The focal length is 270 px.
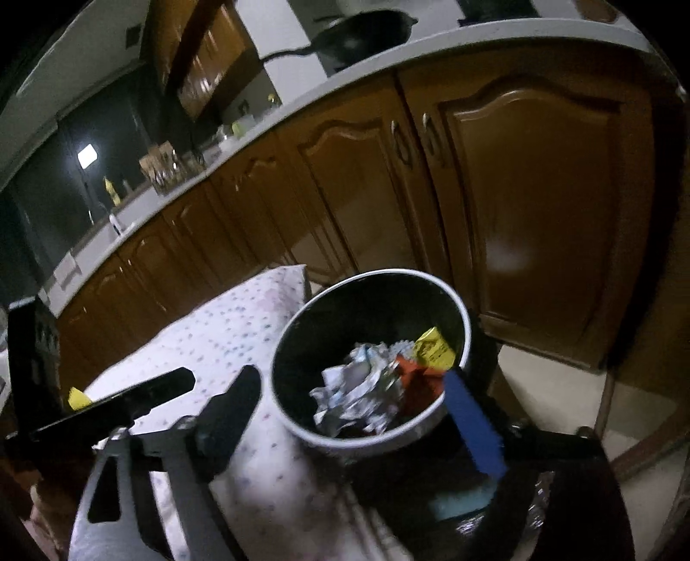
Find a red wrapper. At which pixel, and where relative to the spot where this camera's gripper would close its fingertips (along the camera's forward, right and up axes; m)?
(412, 371), offset (0.091, 0.052, -0.028)

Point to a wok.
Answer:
(362, 34)

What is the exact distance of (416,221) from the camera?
0.592 metres

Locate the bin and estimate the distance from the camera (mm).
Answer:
[301,427], 196 mm

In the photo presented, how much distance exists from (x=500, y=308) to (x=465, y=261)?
0.155 metres

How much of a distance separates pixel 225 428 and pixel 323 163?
2.298 feet

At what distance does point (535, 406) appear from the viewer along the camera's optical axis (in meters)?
0.508

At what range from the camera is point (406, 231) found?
25.26 inches

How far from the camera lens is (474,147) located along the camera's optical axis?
372 mm

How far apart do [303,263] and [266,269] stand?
1.885 ft

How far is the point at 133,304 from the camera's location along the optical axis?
3.727 feet

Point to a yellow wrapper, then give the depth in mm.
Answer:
[434,347], 275 mm

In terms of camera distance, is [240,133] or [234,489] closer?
[234,489]

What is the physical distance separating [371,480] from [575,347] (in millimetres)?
597

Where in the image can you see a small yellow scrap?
[78,399]

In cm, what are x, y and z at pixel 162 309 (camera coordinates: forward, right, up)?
(126.4, -110.0, -7.3)

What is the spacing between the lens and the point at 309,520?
0.490 ft

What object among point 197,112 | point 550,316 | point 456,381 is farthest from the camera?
point 197,112

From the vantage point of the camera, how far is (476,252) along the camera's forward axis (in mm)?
535

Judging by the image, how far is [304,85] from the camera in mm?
794

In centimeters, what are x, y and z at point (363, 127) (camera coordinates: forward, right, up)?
(48.5, 2.6, 36.1)

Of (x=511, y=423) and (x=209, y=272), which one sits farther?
(x=209, y=272)
